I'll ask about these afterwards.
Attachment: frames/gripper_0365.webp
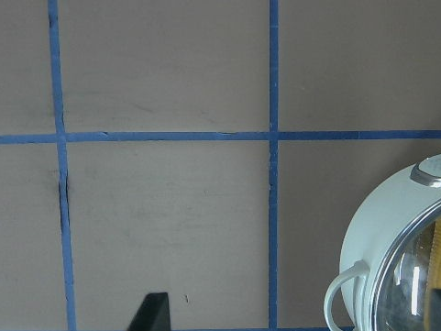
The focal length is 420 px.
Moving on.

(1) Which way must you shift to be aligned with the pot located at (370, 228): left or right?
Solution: right
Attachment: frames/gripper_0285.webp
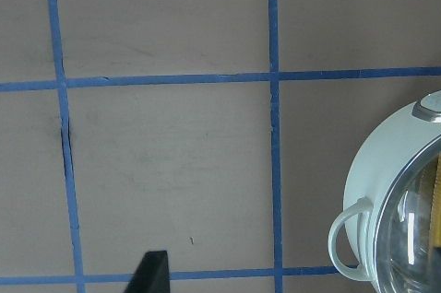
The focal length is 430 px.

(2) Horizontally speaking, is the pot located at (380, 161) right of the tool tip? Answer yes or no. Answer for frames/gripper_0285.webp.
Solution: yes
